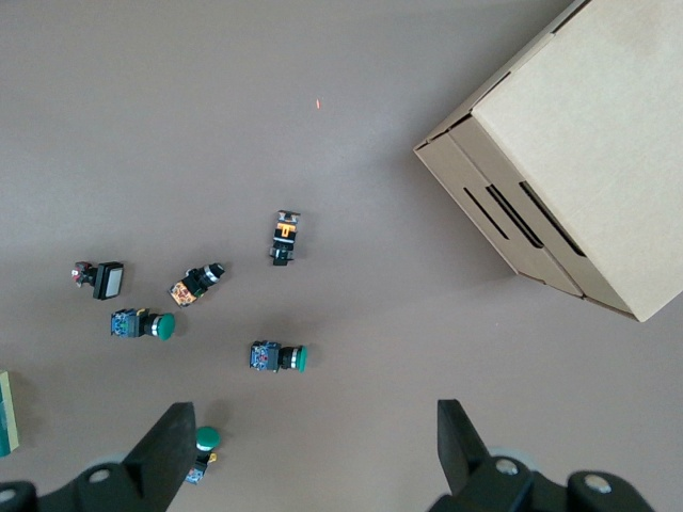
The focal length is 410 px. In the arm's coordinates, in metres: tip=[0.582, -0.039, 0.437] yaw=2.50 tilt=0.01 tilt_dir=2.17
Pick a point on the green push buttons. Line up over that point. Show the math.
Green push buttons: pixel (281, 356)
Where the gripper would land: (331, 262)
Offset right in the picture ≈ -0.075 m
Offset up in the picture ≈ -0.132 m
Picture right, in the arm's axes = (cos(yaw), sin(yaw)) = (cos(2.50), sin(2.50)) = (-0.801, 0.598)
Picture up, in the arm's axes = (-sin(yaw), cos(yaw)) = (-0.598, -0.801)
Move = offset right × picture right + offset up × picture up = -0.075 × (-0.801, 0.598) + (-0.132) × (-0.598, -0.801) = (0.139, 0.061) m
Target = tip + move = (0.582, -0.039) + (0.139, 0.061) = (0.721, 0.022) m
Length of the move = √(0.139² + 0.061²) = 0.152 m
Already lined up (within 0.02 m)? 0.152 ≥ 0.02, so no
